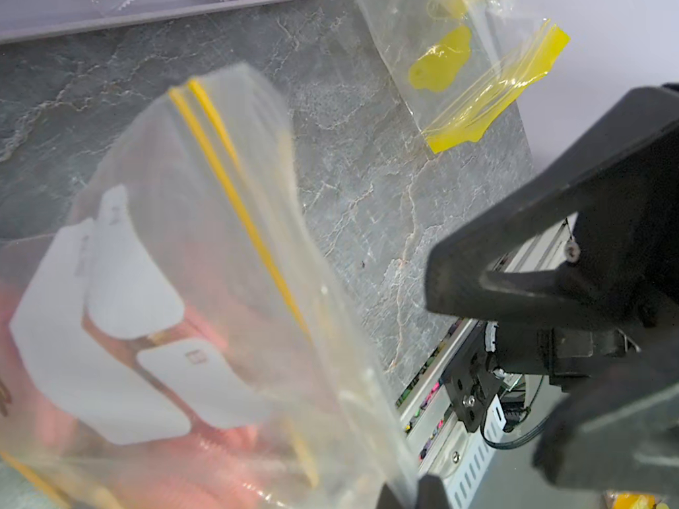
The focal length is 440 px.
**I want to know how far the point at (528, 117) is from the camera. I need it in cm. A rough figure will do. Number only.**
62

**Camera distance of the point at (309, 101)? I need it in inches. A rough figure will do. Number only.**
13

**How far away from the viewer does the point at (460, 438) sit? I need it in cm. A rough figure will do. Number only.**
42

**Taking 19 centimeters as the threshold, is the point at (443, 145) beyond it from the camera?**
yes

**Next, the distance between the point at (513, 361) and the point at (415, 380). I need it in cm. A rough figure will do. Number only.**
11

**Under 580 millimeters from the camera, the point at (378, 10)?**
yes

